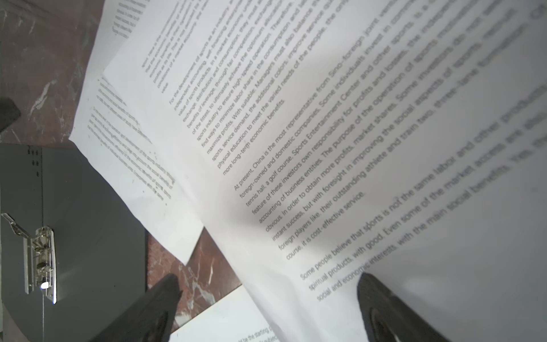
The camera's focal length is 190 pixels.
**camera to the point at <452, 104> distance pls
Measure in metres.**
0.078 metres

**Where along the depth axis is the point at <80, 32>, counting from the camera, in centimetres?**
21.4 centimetres

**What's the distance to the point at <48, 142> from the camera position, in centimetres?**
26.5 centimetres

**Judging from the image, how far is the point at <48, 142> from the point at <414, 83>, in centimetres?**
40.9 centimetres

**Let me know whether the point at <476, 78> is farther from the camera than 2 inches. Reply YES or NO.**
YES

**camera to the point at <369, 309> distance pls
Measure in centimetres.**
8.4 centimetres

